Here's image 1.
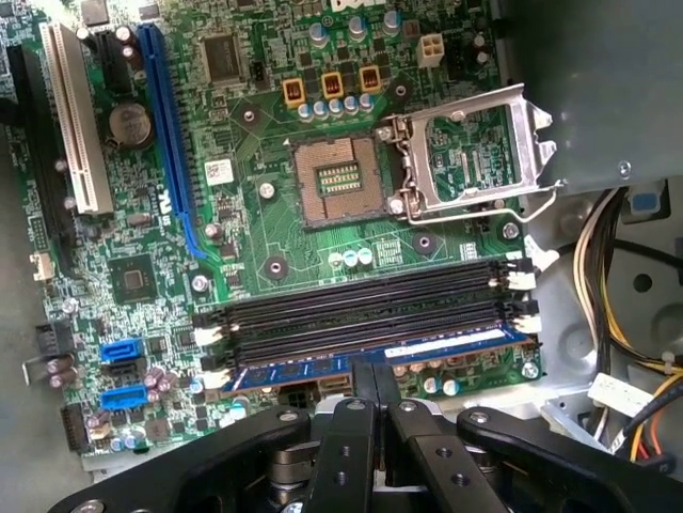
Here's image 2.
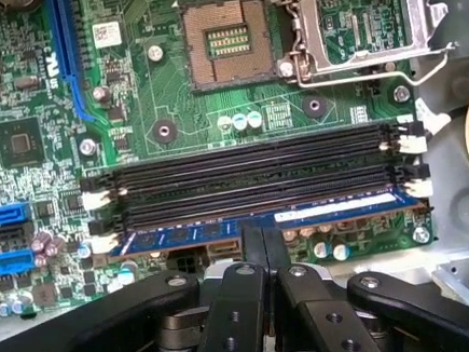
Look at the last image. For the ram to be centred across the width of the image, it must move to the left.
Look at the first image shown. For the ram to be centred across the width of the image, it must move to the left.
